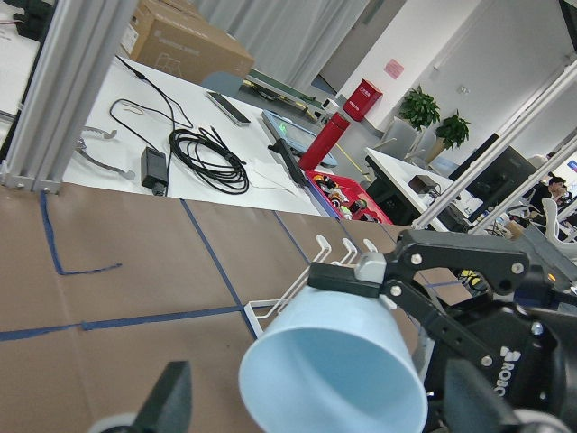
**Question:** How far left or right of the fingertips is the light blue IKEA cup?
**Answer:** It comes to 0.008 metres to the right.

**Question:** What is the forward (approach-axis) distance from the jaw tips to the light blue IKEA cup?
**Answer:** Approx. 0.063 metres.

